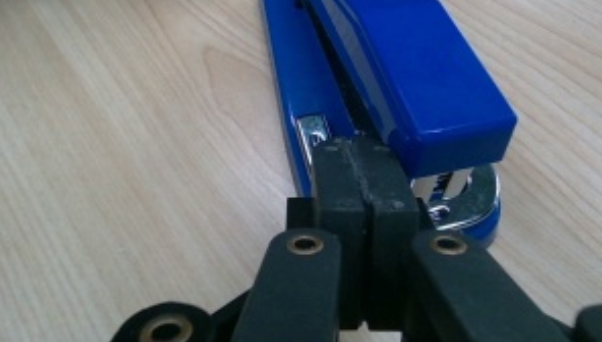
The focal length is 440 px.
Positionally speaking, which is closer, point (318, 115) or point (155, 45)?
point (318, 115)

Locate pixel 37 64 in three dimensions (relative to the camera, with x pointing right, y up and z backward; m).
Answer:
(-0.103, 0.042, -0.173)

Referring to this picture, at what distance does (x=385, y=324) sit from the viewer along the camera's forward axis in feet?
0.271

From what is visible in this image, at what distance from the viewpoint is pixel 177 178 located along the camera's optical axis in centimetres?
14.4

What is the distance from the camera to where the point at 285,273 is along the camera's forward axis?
0.067m

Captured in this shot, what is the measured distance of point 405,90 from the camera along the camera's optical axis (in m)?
0.086

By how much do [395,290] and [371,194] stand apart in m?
0.018

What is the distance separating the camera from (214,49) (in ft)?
0.576

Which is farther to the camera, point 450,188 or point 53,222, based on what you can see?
point 53,222

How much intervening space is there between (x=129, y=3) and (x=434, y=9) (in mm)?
145

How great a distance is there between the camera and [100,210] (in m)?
0.138

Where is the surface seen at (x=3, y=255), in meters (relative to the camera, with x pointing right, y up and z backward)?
(-0.086, -0.024, -0.130)

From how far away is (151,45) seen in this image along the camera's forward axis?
0.177m

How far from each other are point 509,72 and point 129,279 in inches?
6.01

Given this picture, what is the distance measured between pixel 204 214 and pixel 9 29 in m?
0.126

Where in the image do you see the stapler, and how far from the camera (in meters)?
(393,39), 0.094 meters

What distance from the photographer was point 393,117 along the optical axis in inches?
3.40

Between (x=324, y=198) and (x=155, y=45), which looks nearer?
(x=324, y=198)
